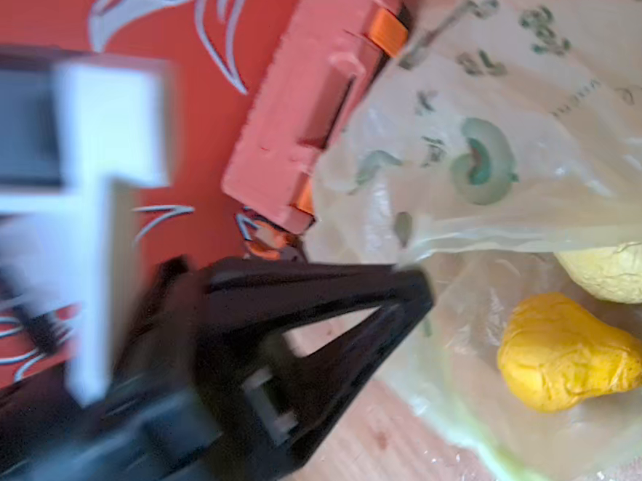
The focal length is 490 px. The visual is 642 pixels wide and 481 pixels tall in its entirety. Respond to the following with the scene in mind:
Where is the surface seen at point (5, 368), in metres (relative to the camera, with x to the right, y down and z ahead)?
(-0.370, 0.147, 0.670)

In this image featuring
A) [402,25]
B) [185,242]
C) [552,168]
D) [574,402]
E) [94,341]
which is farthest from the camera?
[185,242]

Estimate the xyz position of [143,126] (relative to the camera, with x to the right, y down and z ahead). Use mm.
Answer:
(-44, -27, 140)

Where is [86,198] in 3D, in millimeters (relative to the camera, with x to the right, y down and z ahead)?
(-62, -10, 149)

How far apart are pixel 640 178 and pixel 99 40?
58.7 cm

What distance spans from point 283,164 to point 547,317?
1.201ft

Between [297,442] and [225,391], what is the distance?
1.24 inches

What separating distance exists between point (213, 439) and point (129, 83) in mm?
94

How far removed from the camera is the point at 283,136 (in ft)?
1.95

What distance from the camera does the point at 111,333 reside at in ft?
0.53

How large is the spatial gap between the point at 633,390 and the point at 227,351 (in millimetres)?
238

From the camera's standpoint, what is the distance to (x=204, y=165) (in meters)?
0.70

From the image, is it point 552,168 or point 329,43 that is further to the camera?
point 329,43

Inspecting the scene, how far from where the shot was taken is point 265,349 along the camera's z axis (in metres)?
0.17

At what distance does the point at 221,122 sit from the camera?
2.272 ft

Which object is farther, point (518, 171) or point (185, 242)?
point (185, 242)

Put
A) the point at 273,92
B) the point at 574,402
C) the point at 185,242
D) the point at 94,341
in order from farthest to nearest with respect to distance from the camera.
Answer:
the point at 185,242 > the point at 273,92 > the point at 574,402 > the point at 94,341

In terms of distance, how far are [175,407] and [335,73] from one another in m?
0.47

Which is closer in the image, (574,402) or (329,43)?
(574,402)

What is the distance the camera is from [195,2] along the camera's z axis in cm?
63.3

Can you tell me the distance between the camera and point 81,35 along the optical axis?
59.4 cm

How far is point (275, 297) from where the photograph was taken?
170mm

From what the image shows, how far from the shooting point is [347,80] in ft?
1.85
